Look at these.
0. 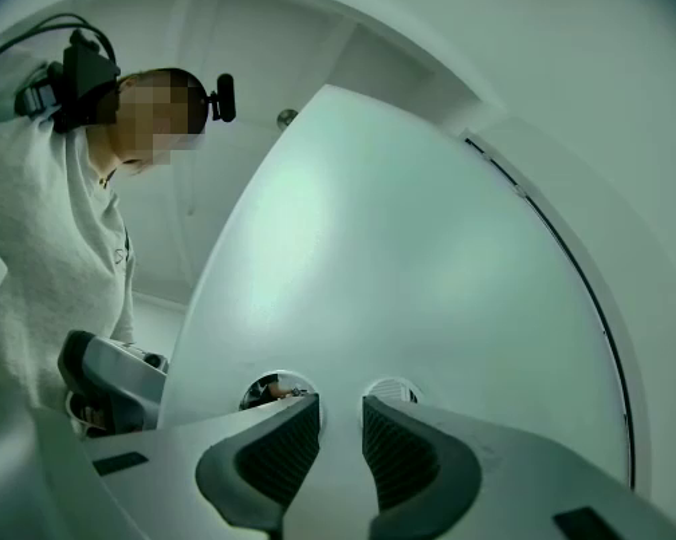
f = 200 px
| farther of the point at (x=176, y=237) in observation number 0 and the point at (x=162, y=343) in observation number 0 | the point at (x=162, y=343) in observation number 0 |
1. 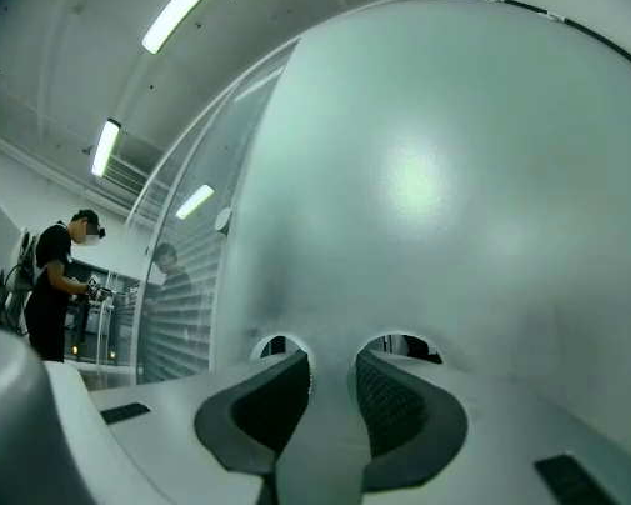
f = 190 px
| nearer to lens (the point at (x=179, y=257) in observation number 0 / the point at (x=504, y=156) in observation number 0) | the point at (x=504, y=156) in observation number 0 |
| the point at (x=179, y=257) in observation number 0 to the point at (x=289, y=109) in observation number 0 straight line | 12 feet |
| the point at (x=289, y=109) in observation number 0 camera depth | 5 feet |
